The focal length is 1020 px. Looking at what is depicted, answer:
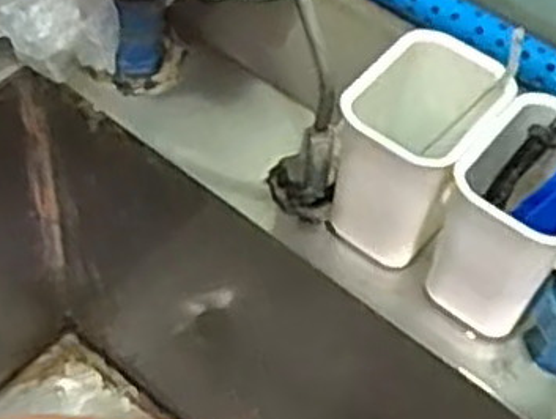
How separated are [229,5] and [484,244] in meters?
0.26

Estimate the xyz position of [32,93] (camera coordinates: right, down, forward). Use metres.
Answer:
(-0.180, -0.085, 0.735)

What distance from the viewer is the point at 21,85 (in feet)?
2.38

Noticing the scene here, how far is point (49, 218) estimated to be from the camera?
875 mm

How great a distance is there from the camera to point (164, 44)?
0.72 m

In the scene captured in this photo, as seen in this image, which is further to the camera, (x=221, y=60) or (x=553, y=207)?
(x=221, y=60)

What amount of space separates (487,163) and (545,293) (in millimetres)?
81

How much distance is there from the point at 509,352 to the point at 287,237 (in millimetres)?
150

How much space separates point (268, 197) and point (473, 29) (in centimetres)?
16.3

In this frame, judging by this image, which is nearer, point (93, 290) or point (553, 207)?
point (553, 207)

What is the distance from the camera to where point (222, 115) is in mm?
704

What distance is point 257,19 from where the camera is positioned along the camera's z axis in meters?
0.69

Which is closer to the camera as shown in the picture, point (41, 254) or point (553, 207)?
point (553, 207)

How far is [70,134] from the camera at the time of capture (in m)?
0.74

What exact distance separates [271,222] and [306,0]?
0.480 feet

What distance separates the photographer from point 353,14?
2.232ft

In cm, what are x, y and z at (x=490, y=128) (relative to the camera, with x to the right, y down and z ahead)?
(11.3, -4.3, 55.7)

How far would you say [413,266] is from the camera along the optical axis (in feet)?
2.07

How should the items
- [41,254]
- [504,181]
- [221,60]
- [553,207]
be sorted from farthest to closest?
[41,254] → [221,60] → [504,181] → [553,207]

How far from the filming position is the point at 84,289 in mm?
930

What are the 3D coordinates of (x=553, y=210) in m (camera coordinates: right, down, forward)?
(0.139, 0.000, 0.531)

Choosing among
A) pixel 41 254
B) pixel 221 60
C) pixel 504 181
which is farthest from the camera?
pixel 41 254

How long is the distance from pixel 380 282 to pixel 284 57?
0.575ft
